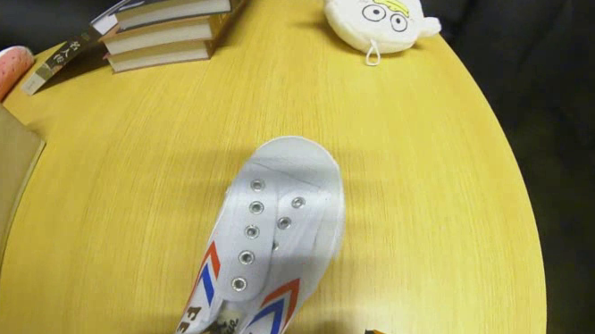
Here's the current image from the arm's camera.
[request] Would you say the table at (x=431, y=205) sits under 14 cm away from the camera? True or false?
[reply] False
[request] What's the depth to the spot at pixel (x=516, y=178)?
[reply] 27.5 cm
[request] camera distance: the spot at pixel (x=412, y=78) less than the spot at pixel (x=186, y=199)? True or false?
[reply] False
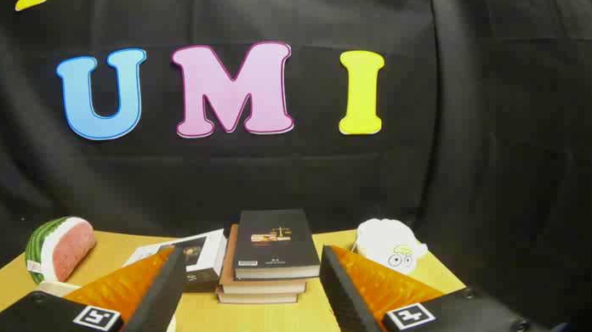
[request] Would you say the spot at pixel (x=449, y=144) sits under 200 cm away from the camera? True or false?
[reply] True
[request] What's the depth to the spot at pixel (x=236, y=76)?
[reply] 79.5 cm
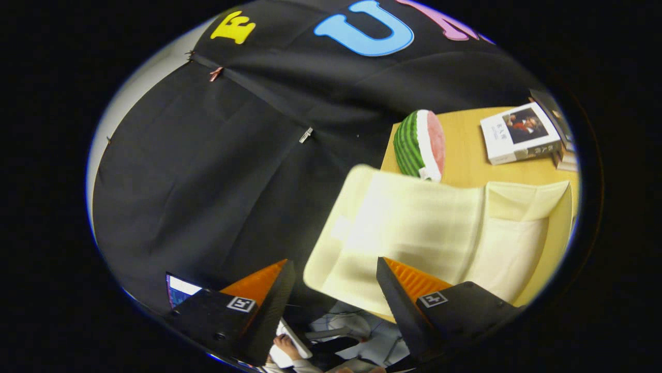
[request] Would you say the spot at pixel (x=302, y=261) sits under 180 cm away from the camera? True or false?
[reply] True
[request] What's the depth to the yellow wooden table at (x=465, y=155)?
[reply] 39.4 cm
